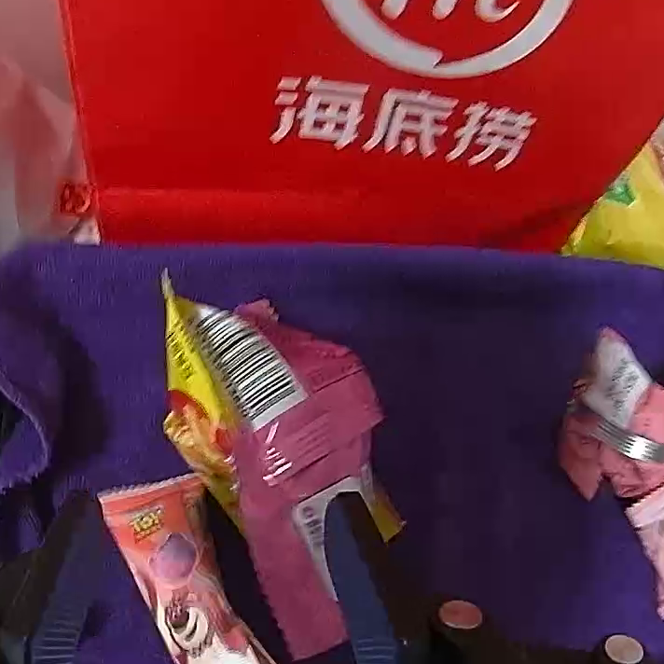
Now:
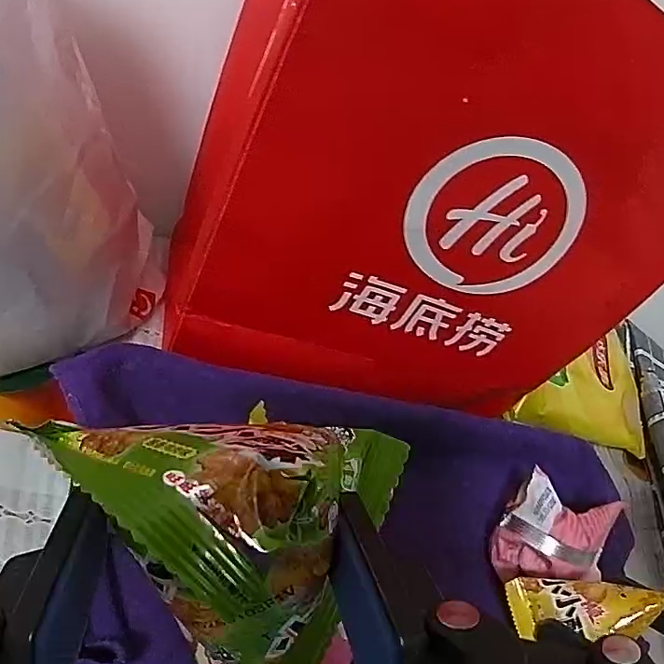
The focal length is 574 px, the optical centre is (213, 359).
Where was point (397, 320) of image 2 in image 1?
[371, 135]
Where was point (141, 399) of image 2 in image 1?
[68, 309]
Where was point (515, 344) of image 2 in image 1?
[547, 141]
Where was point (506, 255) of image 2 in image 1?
[489, 10]
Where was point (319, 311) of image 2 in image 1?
[261, 147]
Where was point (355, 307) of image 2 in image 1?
[306, 129]
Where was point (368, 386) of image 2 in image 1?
[367, 235]
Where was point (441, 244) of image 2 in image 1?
[387, 11]
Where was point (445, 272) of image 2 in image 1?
[410, 52]
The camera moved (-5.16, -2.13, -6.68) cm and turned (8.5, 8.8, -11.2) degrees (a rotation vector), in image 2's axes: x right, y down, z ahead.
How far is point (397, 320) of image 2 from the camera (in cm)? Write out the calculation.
Same point in image 1: (371, 135)
Lens distortion: too large to triangulate
Estimated depth: about 26.5 cm
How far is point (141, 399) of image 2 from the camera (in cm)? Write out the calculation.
Same point in image 1: (68, 309)
Lens distortion: small
With the camera's turn undone = (68, 309) rotated by (-8.5, -8.8, 11.2) degrees = (-24, 356)
Parallax in x = -24 - 141 = -165 px
Pixels from centre = -24 - 213 = -237 px
Depth = (focal length * move right - pixels from centre * move ahead) / parallax = (574 * (-5.16) - (-237) * (-6.68)) / (-165) = (-2961.84 - 1583.16) / (-165) = -4545 / (-165) = 27.5 cm
